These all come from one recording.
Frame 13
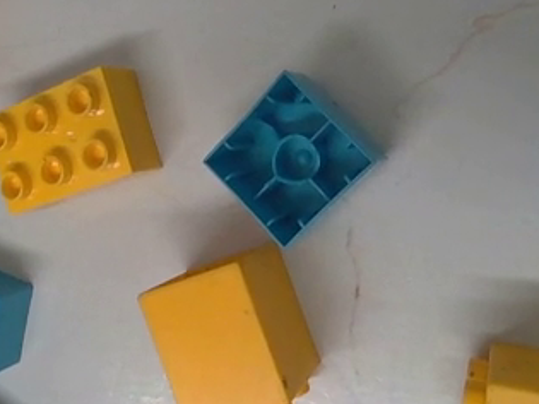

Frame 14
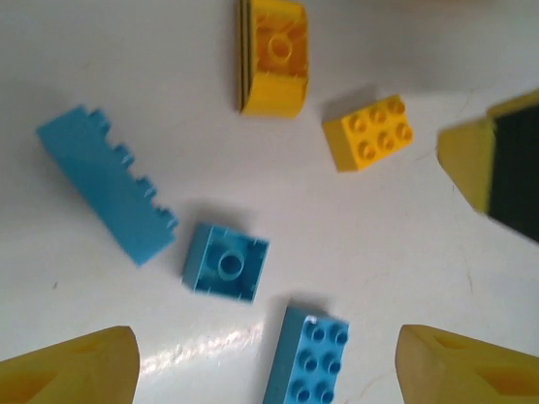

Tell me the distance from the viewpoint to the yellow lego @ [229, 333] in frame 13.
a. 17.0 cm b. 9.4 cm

a

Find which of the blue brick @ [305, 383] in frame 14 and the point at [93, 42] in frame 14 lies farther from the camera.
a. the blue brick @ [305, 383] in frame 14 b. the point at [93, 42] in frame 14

a

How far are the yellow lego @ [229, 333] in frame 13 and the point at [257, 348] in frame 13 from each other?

0.8 cm

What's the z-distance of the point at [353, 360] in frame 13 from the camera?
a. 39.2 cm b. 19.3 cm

b

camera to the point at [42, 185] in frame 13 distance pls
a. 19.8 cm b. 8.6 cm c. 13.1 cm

a

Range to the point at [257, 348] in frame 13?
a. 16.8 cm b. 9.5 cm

a

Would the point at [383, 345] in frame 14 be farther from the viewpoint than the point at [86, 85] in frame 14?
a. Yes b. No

a

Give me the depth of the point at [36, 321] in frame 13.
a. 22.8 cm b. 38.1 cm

a

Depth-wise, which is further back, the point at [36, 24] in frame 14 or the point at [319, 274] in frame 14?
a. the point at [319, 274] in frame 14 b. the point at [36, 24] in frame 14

a

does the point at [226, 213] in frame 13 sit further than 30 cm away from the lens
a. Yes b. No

b

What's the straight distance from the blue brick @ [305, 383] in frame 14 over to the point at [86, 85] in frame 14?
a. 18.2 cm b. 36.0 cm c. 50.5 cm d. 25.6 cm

a

